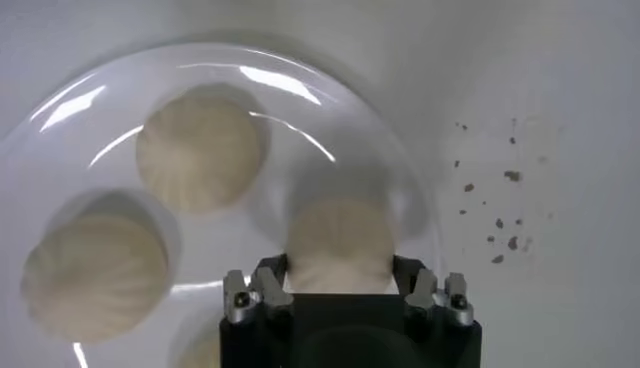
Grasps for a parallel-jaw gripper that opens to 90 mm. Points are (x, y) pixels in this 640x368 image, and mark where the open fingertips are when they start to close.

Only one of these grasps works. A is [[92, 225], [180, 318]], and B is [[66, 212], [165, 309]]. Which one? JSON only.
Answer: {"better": "B", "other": "slips"}

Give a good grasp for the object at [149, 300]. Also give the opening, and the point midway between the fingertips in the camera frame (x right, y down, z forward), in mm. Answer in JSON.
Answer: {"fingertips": [[54, 221], [152, 318]], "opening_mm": 90, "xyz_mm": [-146, 58, 218]}

